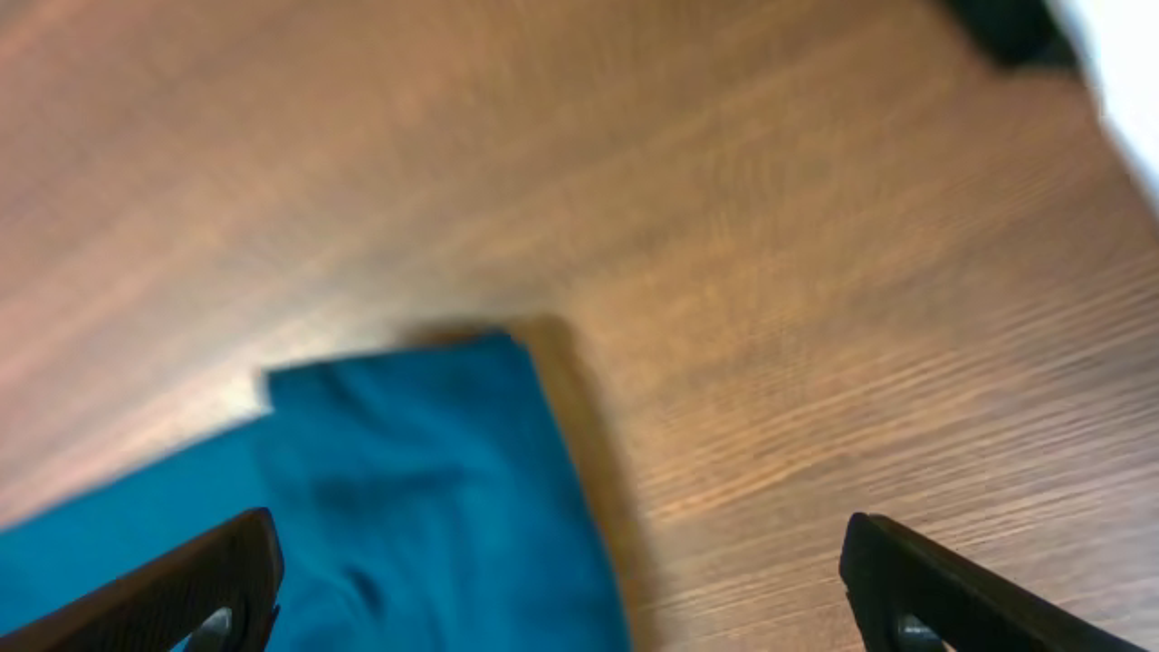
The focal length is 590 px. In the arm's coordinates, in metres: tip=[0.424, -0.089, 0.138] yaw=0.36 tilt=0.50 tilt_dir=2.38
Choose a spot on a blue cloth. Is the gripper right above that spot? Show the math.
Blue cloth: at (404, 464)
Where the gripper would land: (657, 420)
Error right in the picture: about -0.107 m
Error up in the picture: about -0.023 m
Picture right, in the arm's axes = (cos(yaw), sin(yaw)) = (cos(0.36), sin(0.36)) = (0.936, 0.352)
Picture up, in the arm's axes = (-sin(yaw), cos(yaw)) = (-0.352, 0.936)
Move = error right * picture right + error up * picture up = -0.107 * (0.936, 0.352) + (-0.023) * (-0.352, 0.936) = (-0.092, -0.059) m
New position = tip + move = (0.424, -0.089) + (-0.092, -0.059) = (0.332, -0.148) m
Distance to move = sqrt((-0.092)^2 + (-0.059)^2) = 0.109 m
Lined up (within 0.02 m)? 0.109 >= 0.02, so no
